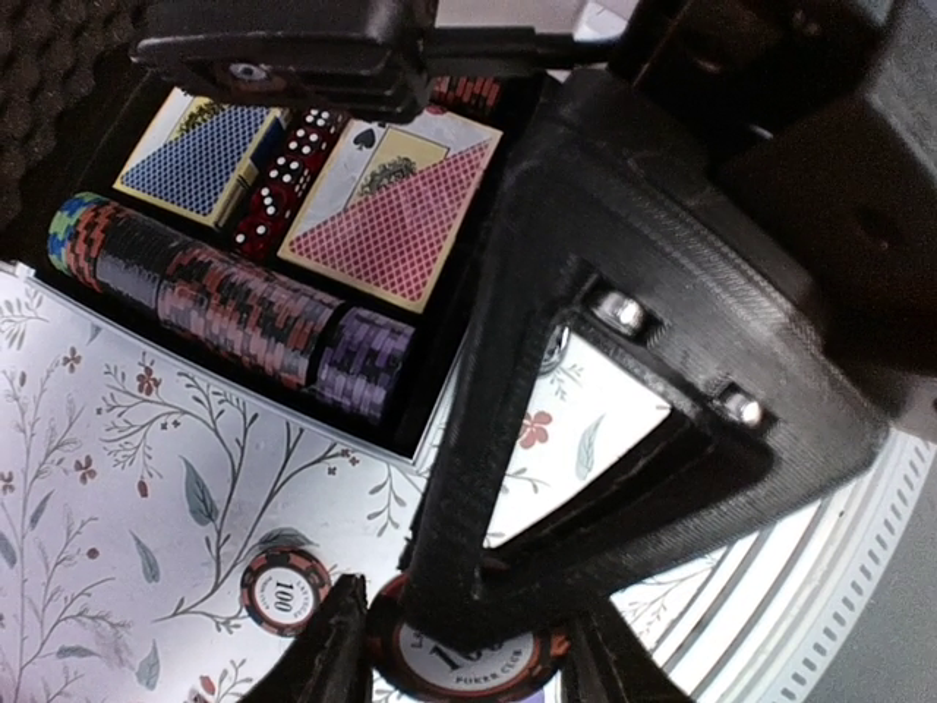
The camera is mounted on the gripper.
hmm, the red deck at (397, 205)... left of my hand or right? left
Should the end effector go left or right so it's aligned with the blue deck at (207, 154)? left
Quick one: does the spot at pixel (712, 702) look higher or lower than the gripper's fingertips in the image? lower
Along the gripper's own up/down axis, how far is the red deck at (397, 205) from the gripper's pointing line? up 5.4 centimetres
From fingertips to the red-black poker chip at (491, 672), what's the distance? 1.7 centimetres
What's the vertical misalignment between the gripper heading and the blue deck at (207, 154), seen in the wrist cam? up 8.1 centimetres
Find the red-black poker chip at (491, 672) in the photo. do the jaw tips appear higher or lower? higher
